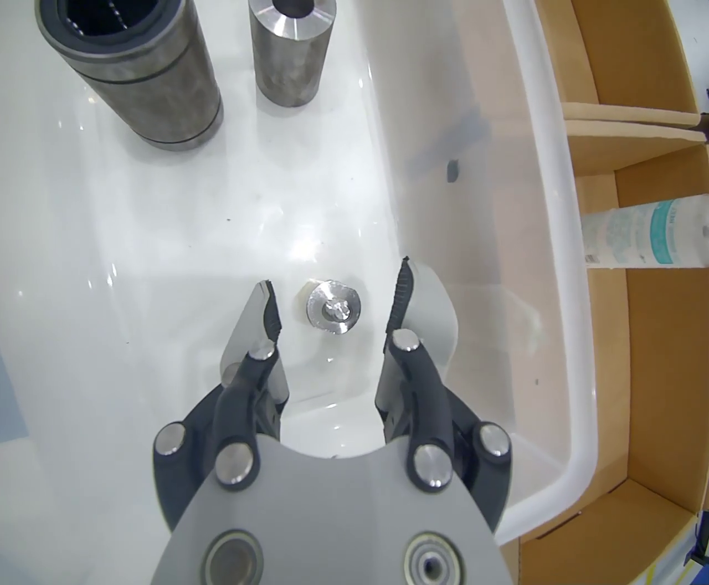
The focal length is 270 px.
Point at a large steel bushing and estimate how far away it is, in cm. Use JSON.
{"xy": [137, 71], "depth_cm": 8.6}
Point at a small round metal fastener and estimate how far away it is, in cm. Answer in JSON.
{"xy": [334, 308], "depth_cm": 11.8}
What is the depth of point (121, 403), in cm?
14.0
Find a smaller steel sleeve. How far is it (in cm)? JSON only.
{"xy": [293, 46], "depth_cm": 11.2}
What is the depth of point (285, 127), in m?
0.157
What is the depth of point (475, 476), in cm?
6.0
